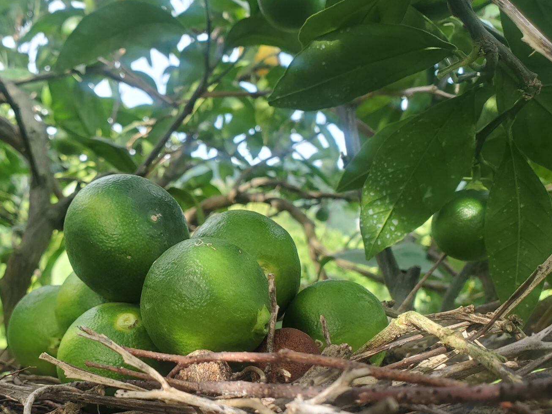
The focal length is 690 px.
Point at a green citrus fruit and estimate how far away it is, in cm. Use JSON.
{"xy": [206, 298], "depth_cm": 28.3}
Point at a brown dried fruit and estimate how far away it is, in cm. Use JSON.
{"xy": [290, 344], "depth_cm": 29.2}
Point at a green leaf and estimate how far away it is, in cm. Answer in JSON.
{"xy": [356, 65], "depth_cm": 33.6}
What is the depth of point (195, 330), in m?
0.29
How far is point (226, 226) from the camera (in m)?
0.34
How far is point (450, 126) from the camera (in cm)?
34.1
